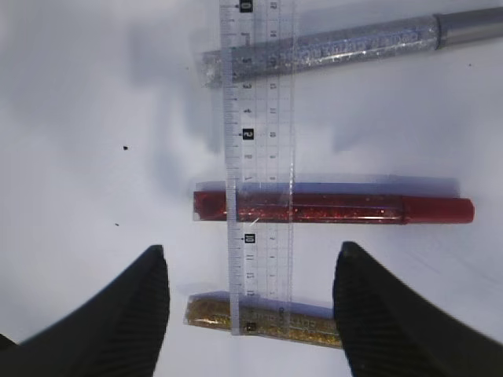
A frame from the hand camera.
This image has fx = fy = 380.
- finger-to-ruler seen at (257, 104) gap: 7 centimetres
